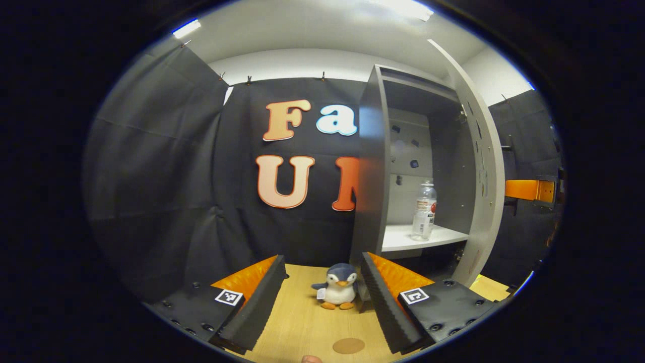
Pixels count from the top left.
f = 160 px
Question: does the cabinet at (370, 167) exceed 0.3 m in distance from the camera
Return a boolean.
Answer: True

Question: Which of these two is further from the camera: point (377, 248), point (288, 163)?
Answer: Point (288, 163)

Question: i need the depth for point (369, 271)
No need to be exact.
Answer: 0.11 m

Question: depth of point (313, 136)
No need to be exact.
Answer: 0.87 m

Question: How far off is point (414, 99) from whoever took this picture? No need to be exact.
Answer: 0.52 m

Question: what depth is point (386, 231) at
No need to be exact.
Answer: 0.56 m

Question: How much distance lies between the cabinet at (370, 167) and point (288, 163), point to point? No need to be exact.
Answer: 0.50 m

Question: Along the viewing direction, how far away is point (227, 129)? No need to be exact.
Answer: 0.74 m

